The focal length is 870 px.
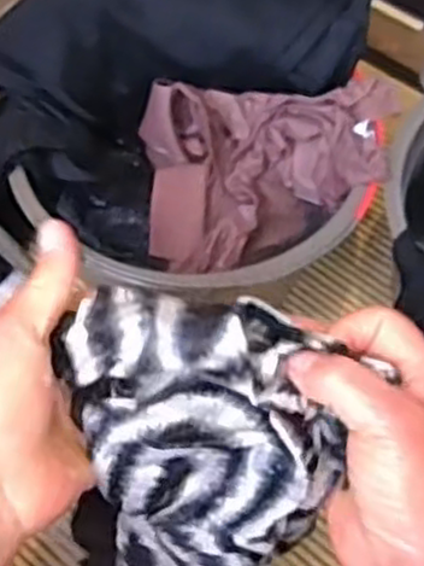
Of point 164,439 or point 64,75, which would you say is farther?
point 64,75

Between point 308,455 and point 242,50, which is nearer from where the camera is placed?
point 308,455

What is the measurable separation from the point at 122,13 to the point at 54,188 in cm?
13.5

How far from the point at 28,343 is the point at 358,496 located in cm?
14.7

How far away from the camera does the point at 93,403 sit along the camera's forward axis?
1.232 ft

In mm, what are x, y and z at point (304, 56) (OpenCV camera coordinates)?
(68, -168, 649)

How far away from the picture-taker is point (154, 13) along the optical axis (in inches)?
24.56

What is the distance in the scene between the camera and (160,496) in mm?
395

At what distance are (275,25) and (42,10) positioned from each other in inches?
6.96

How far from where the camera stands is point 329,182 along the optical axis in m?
0.66

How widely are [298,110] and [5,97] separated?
22.2 cm

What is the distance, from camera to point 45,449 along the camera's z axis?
0.35m

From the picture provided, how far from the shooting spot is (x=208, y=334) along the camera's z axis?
36.1 cm

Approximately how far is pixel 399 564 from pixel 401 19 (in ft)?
2.48

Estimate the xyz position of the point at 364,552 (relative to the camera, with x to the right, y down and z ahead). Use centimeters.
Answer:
(6.1, 10.8, 35.8)

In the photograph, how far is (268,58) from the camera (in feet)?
2.12

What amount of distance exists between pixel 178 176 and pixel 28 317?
1.109ft

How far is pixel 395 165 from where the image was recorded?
634 mm

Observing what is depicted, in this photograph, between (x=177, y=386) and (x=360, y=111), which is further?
(x=360, y=111)

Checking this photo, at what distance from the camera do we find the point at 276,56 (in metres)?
0.65

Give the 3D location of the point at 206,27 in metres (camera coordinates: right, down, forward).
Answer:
(-0.004, -0.186, 0.631)
